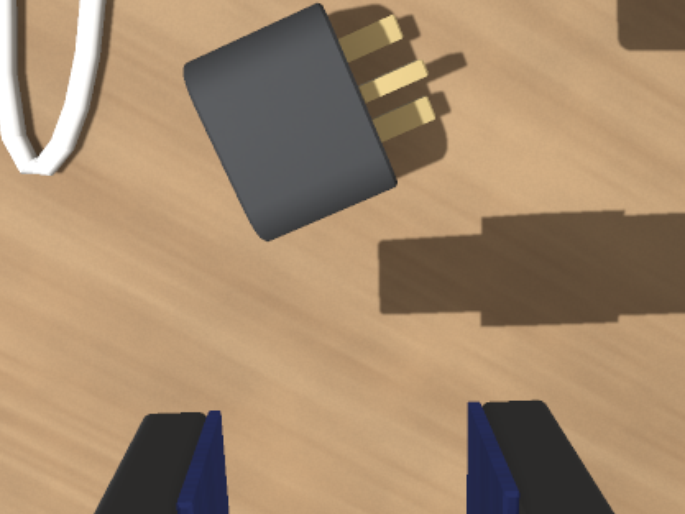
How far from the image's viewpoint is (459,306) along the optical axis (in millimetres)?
206

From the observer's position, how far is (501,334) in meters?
0.208

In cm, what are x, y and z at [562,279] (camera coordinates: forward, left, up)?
(20.4, -6.4, -0.7)

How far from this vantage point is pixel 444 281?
0.669ft

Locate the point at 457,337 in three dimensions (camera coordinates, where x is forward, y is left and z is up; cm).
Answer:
(20.8, -3.4, -2.4)

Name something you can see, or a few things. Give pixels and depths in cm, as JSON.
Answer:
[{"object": "charger", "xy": [301, 117], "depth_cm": 14.8}]

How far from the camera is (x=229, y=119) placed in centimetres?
14.8

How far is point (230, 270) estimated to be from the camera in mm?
202

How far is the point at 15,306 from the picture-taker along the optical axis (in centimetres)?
20.4

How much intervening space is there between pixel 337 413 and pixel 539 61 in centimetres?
11.8

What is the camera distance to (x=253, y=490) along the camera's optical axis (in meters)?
0.221

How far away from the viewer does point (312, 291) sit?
0.669 ft
